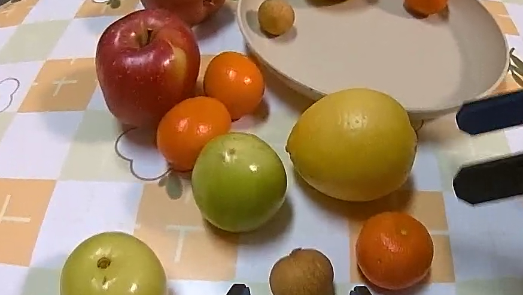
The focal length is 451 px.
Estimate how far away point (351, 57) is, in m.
0.299
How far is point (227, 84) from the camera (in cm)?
24.4
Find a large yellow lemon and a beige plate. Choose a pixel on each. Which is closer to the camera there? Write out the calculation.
Large yellow lemon: pixel (352, 143), depth ≈ 19.9 cm
Beige plate: pixel (455, 67), depth ≈ 30.3 cm
Compare the depths: 19.9 < 30.3
Closer: large yellow lemon
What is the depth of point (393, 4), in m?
0.340
